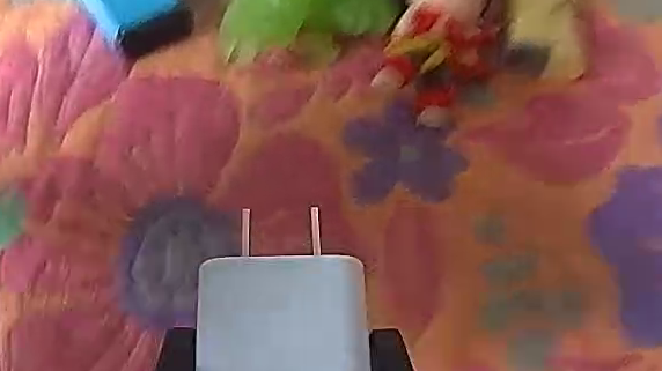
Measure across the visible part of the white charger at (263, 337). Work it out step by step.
Real span ≈ 2.5 cm
Edge pixels: (196, 339), (369, 334)
Span in pixels = √((369 - 196)² + (339 - 334)²) = 173 px
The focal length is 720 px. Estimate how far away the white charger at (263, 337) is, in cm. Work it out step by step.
Depth = focal length × real span / span in pixels = 720 × 2.5 / 173 = 10.4 cm
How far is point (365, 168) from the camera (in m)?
0.18
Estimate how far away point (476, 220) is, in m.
0.17
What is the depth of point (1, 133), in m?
0.19
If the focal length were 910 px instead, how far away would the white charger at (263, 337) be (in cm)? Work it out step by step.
Depth = focal length × real span / span in pixels = 910 × 2.5 / 173 = 13.2 cm
